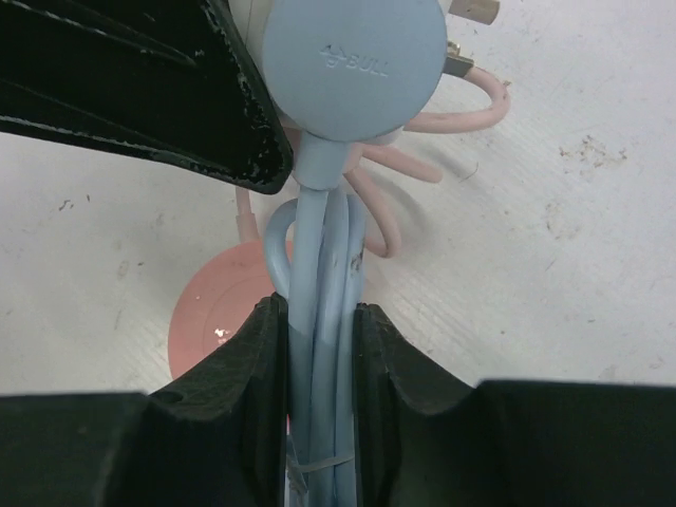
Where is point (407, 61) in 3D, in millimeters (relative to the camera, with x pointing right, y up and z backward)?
(13, 37, -88)

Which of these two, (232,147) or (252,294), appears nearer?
(232,147)

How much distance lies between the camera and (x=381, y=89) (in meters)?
0.09

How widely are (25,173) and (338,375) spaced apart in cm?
28.1

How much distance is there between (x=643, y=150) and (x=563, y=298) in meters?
0.10

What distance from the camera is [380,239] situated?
26.4cm

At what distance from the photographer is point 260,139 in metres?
0.11

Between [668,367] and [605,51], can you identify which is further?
[605,51]

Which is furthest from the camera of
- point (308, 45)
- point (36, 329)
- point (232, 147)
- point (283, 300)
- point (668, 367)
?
point (36, 329)

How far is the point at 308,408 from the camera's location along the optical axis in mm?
124

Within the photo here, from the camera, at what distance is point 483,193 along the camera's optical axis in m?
0.27

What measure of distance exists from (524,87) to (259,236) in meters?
0.19

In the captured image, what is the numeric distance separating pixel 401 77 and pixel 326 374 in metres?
0.08

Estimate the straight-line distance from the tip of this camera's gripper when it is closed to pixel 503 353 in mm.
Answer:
138

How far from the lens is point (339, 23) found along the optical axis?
0.273 ft

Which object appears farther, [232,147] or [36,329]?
[36,329]

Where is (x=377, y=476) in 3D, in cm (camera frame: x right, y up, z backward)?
(0.7, -4.1, -8.3)

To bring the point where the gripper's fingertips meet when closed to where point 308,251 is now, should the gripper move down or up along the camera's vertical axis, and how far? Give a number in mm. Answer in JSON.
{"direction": "up", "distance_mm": 18}

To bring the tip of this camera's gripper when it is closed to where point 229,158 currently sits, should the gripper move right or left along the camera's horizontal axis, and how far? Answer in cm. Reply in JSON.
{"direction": "left", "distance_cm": 2.0}

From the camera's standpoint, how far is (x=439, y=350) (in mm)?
248

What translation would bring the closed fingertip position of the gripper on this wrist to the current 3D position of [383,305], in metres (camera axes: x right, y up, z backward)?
(0.031, -0.011, -0.107)

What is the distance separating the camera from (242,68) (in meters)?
0.10

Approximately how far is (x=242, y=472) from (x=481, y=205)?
23.1cm

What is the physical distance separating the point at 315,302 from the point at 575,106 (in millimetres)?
242

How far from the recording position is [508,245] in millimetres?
260

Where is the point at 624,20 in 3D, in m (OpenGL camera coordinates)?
(0.184, 0.150, -0.294)

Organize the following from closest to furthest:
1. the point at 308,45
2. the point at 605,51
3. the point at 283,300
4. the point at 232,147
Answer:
1. the point at 308,45
2. the point at 232,147
3. the point at 283,300
4. the point at 605,51
